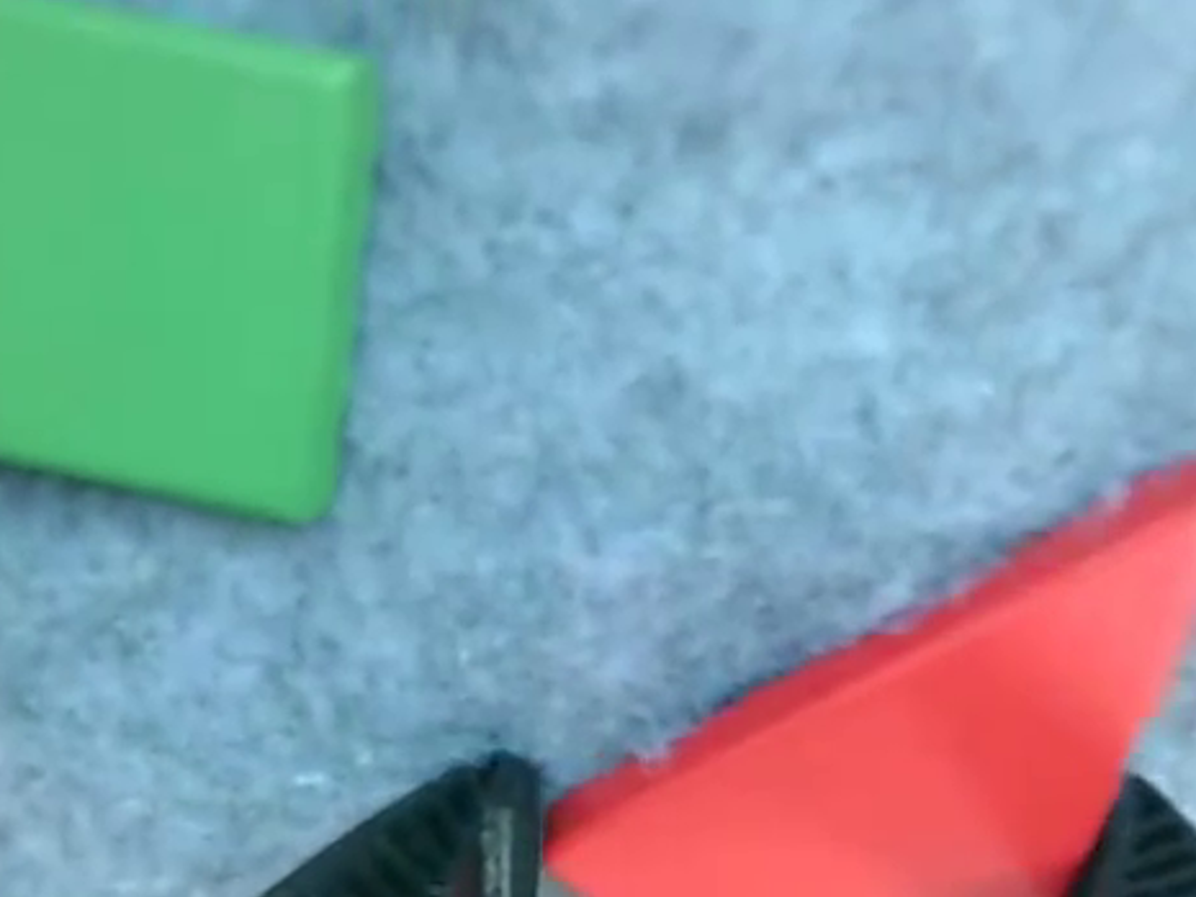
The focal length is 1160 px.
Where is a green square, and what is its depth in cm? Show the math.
Position in the image: (124, 199)
Opposite edges: (62, 471), (151, 20)
Apparent size = √((151 − 62)² + (471 − 20)²) = 460 px
Physical size ≈ 3.4 cm
Distance from the camera = focal length × physical size ÷ apparent size = 1160 × 3.4 ÷ 460 = 8.6 cm
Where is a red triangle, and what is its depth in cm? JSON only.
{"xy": [844, 862], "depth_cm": 10.5}
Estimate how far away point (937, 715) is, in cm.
9.9
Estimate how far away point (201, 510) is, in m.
0.10
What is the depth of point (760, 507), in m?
0.10
